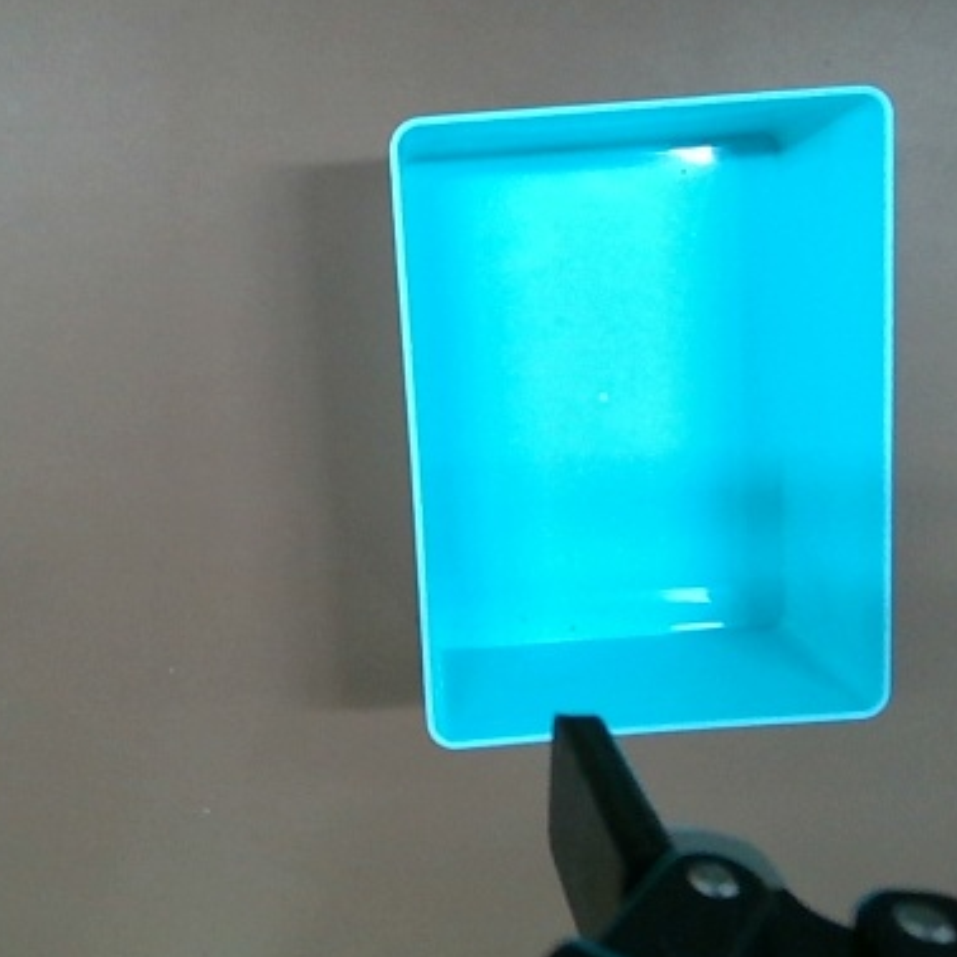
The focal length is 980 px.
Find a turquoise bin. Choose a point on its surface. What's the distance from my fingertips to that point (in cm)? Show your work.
Where the fingertips would meet: pixel (273, 735), depth ≈ 16.4 cm
Turquoise bin: pixel (649, 284), depth ≈ 57.6 cm
Forward = object depth − fingertip depth = 57.6 − 16.4 = 41.2 cm
Right of the fingertips ≈ 19.4 cm
Down from the fingertips ≈ -11.5 cm
Distance = √(forward² + right² + down²) = √(41.2² + 19.4² + (-11.5)²) = 47.0 cm
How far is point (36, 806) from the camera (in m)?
0.62
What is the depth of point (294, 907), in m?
0.63
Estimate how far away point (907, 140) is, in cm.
56.6
